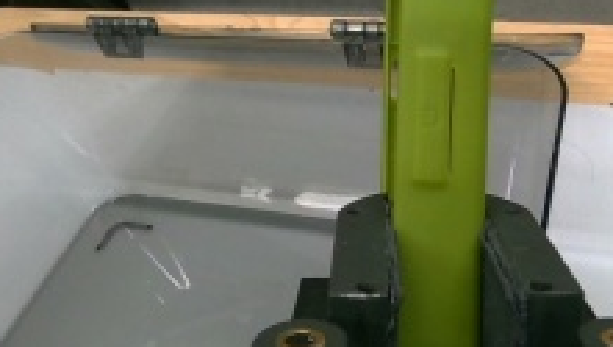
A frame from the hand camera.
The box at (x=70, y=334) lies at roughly 27.1 cm from the camera.
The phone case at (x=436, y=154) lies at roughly 7.6 cm from the camera.
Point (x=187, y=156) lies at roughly 33.2 cm from the camera.
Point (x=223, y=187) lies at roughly 31.0 cm from the camera.
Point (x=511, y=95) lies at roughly 19.4 cm from the camera.
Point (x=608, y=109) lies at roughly 28.1 cm from the camera.
